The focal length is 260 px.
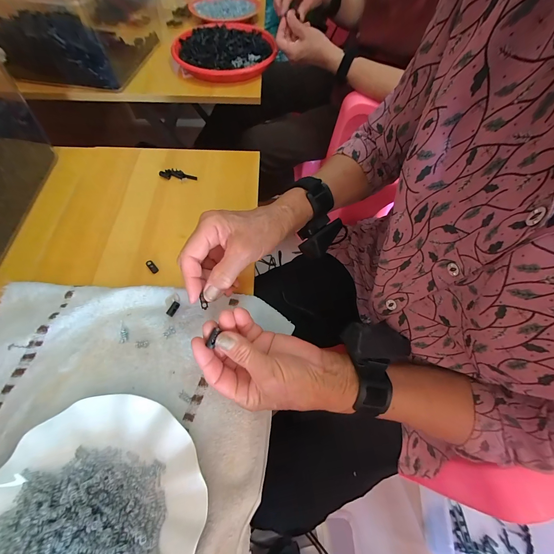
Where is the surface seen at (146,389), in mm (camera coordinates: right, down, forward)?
(-141, 122, 284)

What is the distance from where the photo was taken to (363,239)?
1.459 feet

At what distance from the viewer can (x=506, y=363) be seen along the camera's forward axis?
0.211 meters

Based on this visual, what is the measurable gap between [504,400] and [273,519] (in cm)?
27.7

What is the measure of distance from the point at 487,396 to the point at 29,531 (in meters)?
0.427

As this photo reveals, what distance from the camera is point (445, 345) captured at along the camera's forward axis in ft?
0.965

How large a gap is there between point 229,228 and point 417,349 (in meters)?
0.247

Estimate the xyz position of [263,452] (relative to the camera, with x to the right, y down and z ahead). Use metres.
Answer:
(-0.014, 0.181, 0.270)

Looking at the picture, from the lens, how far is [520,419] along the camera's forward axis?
0.246 meters

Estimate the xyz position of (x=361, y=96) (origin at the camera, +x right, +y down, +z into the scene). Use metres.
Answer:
(0.178, -0.381, 0.553)

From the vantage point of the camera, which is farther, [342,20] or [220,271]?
[342,20]

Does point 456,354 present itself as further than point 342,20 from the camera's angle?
No

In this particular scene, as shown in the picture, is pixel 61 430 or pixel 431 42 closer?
pixel 431 42

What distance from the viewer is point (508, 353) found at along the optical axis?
207 mm

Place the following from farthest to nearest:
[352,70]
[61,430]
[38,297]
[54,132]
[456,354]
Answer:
[54,132], [352,70], [38,297], [456,354], [61,430]

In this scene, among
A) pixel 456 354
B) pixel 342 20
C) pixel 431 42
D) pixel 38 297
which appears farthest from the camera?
pixel 342 20

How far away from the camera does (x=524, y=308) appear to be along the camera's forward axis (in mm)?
187

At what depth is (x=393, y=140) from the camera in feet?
0.966

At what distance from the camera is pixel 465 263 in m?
0.232

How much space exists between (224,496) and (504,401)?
0.284m

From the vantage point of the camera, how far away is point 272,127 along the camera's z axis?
647 mm

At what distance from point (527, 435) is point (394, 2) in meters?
0.793

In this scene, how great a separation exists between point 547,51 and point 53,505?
0.477 meters
